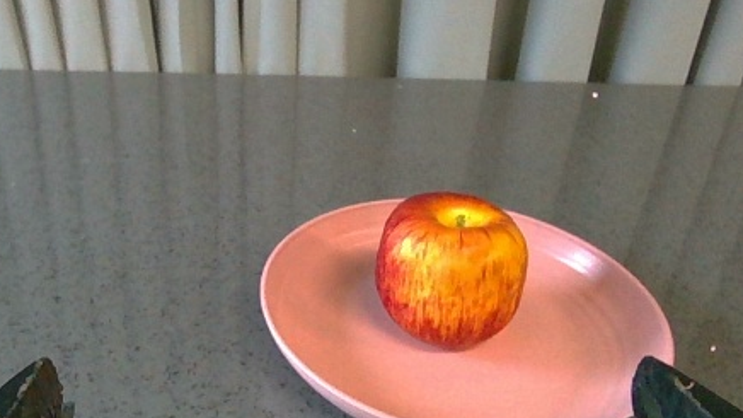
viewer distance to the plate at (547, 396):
30.9 cm.
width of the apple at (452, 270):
6.7 cm.
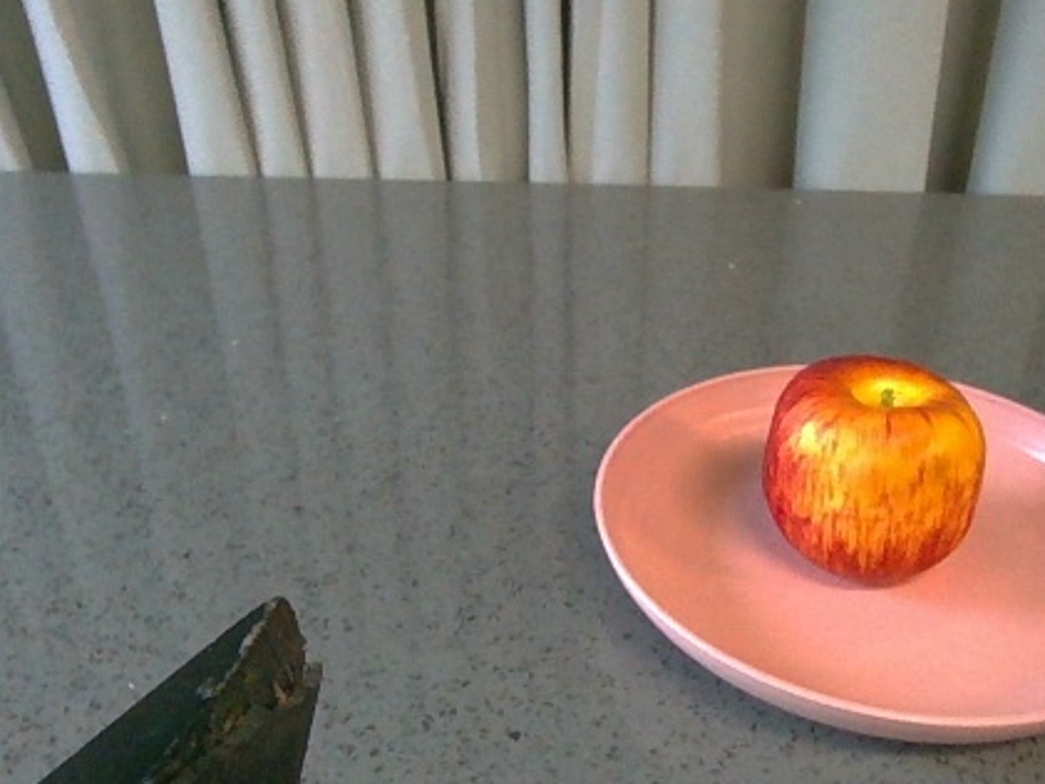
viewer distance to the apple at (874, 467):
30.0 cm.
